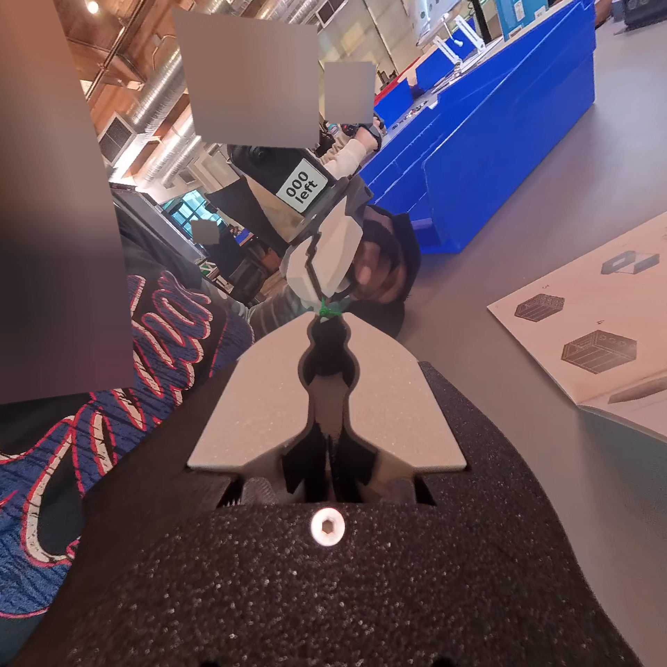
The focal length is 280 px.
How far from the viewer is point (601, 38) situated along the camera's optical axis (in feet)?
1.499

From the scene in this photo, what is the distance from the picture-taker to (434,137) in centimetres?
46.7

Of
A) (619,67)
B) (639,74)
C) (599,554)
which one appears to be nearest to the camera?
(599,554)

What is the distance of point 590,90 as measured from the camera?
32.2 cm

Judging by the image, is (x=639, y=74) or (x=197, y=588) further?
(x=639, y=74)

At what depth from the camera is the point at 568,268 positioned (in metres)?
0.200

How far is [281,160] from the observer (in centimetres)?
22.5

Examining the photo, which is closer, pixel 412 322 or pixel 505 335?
pixel 505 335

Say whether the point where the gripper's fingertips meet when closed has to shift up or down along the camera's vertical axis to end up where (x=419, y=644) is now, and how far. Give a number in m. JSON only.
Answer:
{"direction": "down", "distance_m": 0.051}

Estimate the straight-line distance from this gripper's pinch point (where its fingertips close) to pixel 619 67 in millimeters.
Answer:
528

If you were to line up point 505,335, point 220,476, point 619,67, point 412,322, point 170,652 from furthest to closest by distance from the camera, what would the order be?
point 619,67 > point 412,322 > point 505,335 > point 220,476 > point 170,652

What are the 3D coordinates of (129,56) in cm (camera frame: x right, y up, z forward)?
(-284.6, 386.5, 390.9)

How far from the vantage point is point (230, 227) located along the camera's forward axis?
400.1 centimetres

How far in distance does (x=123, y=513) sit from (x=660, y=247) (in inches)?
10.91

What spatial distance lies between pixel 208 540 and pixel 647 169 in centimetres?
35.3

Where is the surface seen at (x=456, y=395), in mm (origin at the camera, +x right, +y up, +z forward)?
(37, -18, 83)

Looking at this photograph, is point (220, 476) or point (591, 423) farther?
point (591, 423)

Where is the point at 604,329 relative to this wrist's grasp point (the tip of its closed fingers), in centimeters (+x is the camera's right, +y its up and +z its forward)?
(15.3, -0.6, 1.1)

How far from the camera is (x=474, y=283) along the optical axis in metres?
0.254

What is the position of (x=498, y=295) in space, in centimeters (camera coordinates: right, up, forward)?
(13.3, 3.1, 22.5)

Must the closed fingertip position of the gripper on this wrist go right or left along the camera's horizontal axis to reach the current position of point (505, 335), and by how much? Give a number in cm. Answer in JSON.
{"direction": "right", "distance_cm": 12.3}

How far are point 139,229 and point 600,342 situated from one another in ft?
1.343

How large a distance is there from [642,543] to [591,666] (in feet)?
0.351

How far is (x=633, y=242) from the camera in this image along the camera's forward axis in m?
0.181

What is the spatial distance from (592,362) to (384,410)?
14.2 cm

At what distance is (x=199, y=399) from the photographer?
0.263ft

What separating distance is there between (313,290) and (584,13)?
415mm
